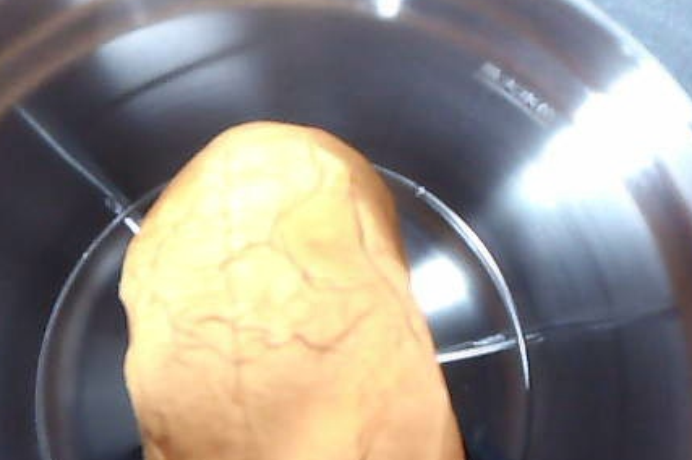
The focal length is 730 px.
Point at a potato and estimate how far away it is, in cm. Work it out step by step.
Pixel: (302, 442)
Edges: (143, 439), (433, 356)
Apparent size = √((433 - 143)² + (439 - 356)²) = 302 px
True size ≈ 3.9 cm
Distance = focal length × true size / apparent size = 730 × 3.9 / 302 = 9.4 cm
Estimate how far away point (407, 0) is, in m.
0.126
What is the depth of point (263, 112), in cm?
14.6
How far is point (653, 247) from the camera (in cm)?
12.7
